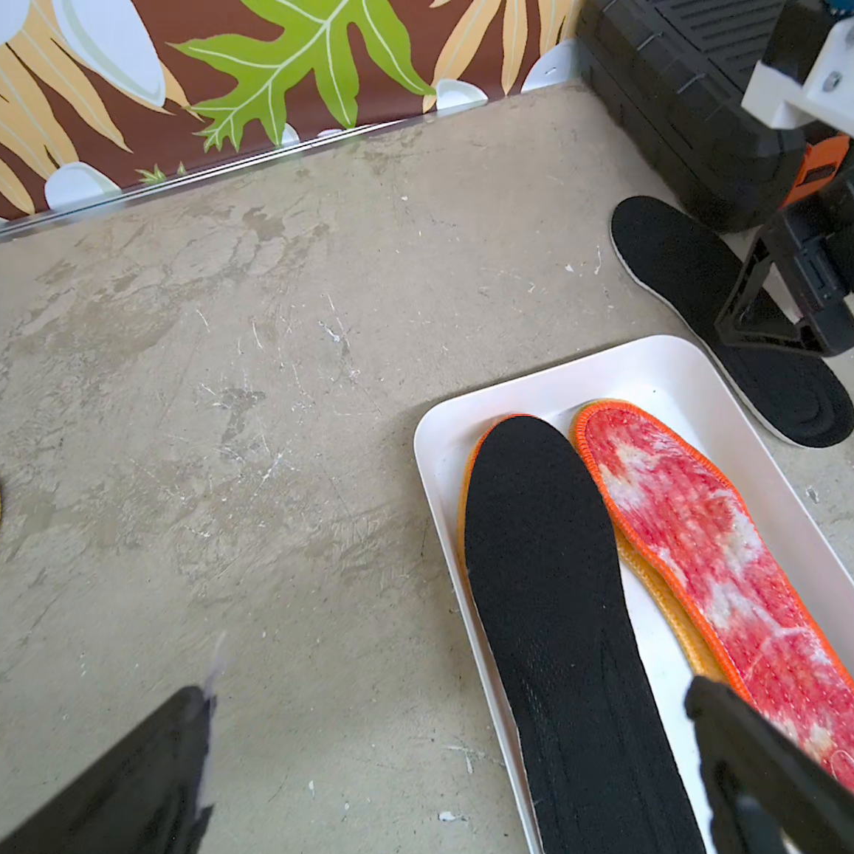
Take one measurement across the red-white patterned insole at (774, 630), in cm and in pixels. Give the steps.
Actual size ≈ 4.7 cm
Edge pixels: (730, 662), (804, 609)
Size in the image = √((804 − 730)² + (662 − 609)²) = 91 px
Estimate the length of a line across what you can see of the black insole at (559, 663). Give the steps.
Actual size ≈ 6.7 cm
Edge pixels: (502, 680), (636, 643)
Size in the image = √((636 − 502)² + (680 − 643)²) = 139 px
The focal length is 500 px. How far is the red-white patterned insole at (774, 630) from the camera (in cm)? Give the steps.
Depth = focal length × actual size / size in the image = 500 × 4.7 / 91 = 25.8 cm
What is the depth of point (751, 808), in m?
0.08
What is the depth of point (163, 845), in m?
0.08
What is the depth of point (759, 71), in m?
0.25
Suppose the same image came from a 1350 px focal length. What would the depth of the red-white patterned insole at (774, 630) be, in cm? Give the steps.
Depth = focal length × actual size / size in the image = 1350 × 4.7 / 91 = 69.7 cm
